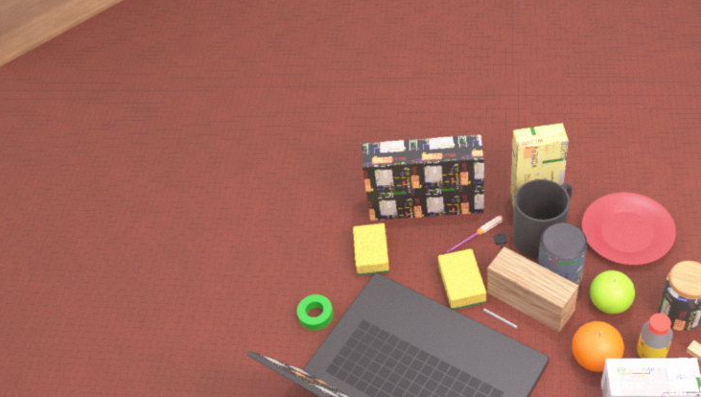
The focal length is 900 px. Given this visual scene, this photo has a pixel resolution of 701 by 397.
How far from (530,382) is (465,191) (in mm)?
360

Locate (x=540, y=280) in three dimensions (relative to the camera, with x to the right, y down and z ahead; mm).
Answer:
(305, 132, 1443)

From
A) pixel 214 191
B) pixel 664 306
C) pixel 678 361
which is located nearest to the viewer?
pixel 678 361

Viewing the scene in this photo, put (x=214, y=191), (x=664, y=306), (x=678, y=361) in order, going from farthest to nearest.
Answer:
(x=214, y=191) → (x=664, y=306) → (x=678, y=361)

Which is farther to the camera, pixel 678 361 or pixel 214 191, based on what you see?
pixel 214 191

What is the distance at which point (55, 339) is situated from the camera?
1.566 metres

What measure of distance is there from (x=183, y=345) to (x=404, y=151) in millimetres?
502

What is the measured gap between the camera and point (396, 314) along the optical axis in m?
1.507

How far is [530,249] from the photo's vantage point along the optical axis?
60.85 inches

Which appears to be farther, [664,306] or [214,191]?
[214,191]

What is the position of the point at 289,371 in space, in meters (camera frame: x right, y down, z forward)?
(-0.086, 0.244, 1.265)

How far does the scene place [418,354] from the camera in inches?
57.25

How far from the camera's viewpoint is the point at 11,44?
2.080 meters

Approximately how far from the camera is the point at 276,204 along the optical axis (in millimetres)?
1702

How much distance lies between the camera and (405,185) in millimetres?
1574

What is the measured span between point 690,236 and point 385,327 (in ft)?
1.819

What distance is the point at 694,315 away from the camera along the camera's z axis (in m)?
1.398

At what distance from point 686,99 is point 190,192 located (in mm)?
985

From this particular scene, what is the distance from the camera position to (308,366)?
4.802 ft

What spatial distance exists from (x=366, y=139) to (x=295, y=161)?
147mm

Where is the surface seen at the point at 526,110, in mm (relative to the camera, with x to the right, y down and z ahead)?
(350, -174, 1781)

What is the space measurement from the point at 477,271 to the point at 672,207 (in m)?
0.384
